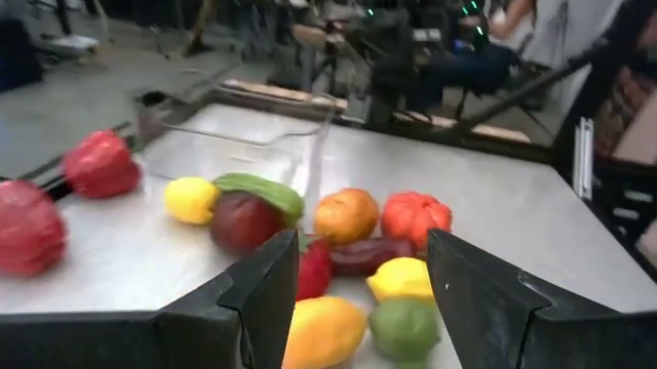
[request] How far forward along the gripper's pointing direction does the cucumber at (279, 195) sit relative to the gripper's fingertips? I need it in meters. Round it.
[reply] 0.27
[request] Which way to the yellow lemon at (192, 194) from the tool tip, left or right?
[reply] left
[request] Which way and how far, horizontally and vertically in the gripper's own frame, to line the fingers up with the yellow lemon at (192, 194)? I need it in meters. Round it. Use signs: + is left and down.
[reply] (0.17, 0.08)
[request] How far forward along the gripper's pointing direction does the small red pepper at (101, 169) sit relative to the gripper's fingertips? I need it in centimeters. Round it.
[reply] 27
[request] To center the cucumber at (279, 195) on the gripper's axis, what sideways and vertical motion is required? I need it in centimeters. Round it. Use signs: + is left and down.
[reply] (7, 9)
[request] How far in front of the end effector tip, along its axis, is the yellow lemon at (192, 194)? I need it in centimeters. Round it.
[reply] 25
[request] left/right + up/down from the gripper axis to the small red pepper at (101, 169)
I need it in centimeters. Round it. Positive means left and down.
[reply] (28, 5)
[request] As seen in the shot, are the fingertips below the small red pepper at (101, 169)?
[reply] yes
